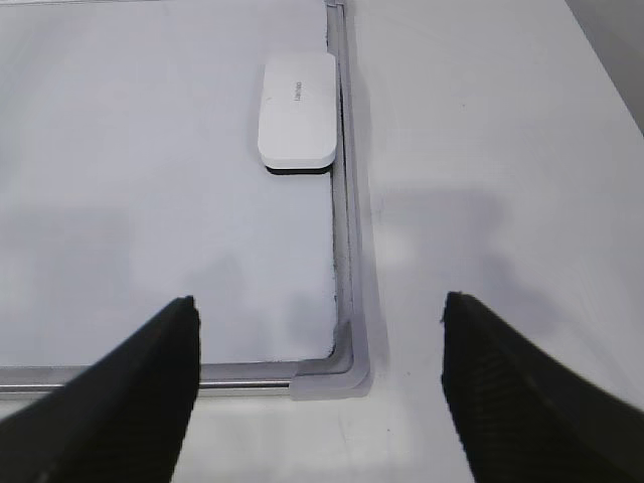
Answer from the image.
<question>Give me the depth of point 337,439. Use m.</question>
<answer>approximately 0.284m</answer>
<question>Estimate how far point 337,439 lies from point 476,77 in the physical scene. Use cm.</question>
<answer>approximately 34.5cm</answer>
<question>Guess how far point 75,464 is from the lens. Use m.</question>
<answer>approximately 0.062m</answer>
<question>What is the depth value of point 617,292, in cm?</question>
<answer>approximately 33.5cm</answer>
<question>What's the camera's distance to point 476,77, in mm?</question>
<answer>approximately 466mm</answer>
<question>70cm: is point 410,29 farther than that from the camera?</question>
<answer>no</answer>
